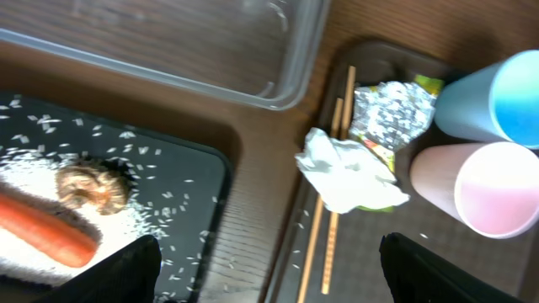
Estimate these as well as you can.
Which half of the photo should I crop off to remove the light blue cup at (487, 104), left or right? right
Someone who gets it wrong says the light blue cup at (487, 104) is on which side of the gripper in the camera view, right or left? left
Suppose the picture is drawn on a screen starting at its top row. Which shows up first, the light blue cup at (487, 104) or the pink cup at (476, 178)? the light blue cup
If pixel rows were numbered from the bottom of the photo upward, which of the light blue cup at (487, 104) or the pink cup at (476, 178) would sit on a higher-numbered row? the light blue cup
